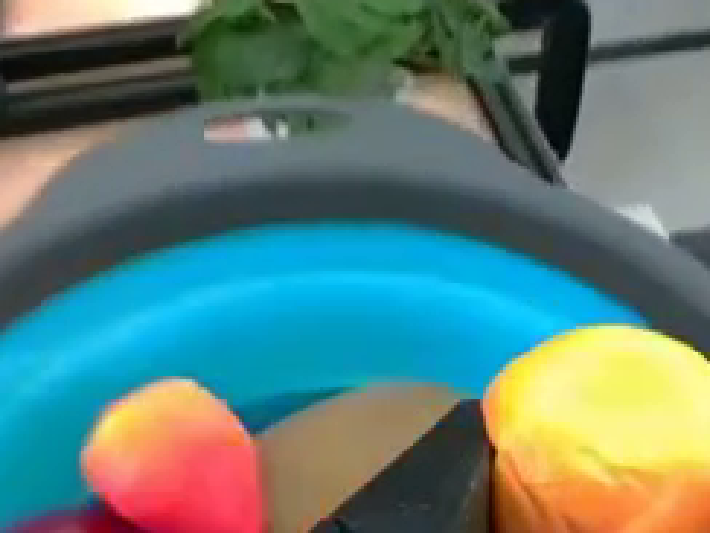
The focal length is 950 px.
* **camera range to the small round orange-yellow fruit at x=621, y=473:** 8 centimeters
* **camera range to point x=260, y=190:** 22 centimeters
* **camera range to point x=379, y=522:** 7 centimeters
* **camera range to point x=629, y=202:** 174 centimeters
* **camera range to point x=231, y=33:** 46 centimeters
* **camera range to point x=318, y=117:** 23 centimeters
